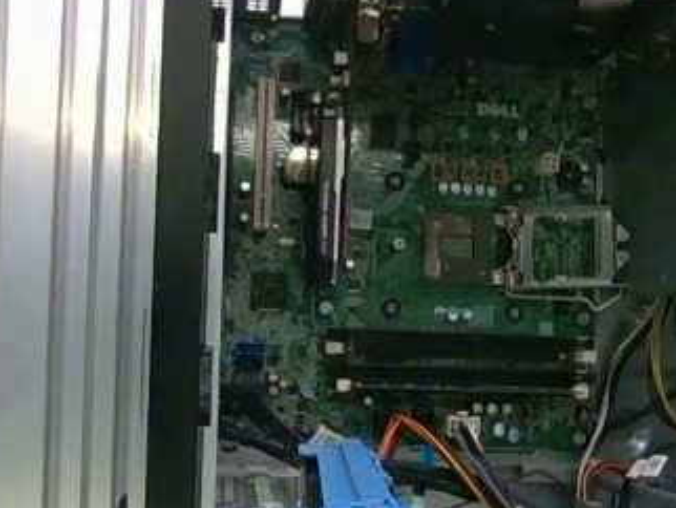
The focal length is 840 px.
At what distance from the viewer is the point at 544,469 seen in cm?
49.7

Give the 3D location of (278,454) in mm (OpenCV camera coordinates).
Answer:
(-30, 102, 415)

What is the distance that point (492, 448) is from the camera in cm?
48.7

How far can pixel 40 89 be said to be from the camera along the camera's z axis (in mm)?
499

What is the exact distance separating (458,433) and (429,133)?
0.177 metres

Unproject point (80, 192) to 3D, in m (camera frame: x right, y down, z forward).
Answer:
(-0.152, -0.036, 0.494)

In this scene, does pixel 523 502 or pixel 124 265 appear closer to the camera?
pixel 523 502

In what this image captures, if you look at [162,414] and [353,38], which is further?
[353,38]

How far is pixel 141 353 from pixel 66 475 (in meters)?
0.084

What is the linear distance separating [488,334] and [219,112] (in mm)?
229

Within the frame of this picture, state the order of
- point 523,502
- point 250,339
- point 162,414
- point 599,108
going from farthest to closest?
point 599,108 → point 250,339 → point 523,502 → point 162,414

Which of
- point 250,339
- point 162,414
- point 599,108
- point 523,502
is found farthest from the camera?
point 599,108

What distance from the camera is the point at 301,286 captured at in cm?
48.5

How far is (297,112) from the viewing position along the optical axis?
490mm

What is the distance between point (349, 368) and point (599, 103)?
0.225 m

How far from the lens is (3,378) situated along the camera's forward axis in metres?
0.474

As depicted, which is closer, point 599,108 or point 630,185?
point 630,185

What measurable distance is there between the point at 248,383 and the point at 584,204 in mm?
228

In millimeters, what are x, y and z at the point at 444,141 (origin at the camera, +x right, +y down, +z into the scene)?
(62, -65, 507)

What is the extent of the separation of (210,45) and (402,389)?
0.228m

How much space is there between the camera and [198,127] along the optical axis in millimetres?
330

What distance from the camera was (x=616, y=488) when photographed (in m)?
0.452

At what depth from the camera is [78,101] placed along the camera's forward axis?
0.501 m
